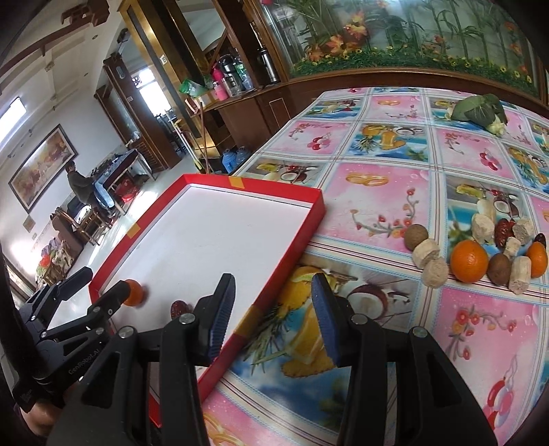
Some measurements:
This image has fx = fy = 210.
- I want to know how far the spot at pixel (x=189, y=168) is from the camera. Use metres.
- 2.863 metres
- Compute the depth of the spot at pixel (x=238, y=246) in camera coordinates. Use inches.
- 8.7 inches
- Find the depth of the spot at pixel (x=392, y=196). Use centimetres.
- 19.9 centimetres
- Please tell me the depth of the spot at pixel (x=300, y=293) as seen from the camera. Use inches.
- 6.6 inches
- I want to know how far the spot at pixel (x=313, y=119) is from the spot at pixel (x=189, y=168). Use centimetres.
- 284.9 centimetres
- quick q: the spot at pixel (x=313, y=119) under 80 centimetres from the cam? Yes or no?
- Yes
